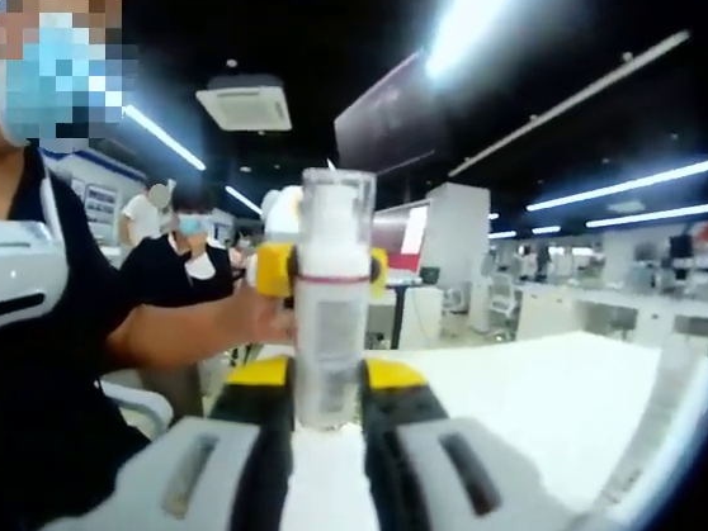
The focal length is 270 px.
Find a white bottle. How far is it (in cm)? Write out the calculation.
Pixel: (333, 285)
Endpoints: (294, 297), (368, 301)
Apparent size = √((368 − 294)² + (301 − 297)²) = 74 px
True size ≈ 2.9 cm
Distance = focal length × true size / apparent size = 270 × 2.9 / 74 = 10.6 cm
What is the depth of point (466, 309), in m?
3.82
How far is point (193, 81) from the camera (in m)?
2.18
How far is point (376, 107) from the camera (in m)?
0.85
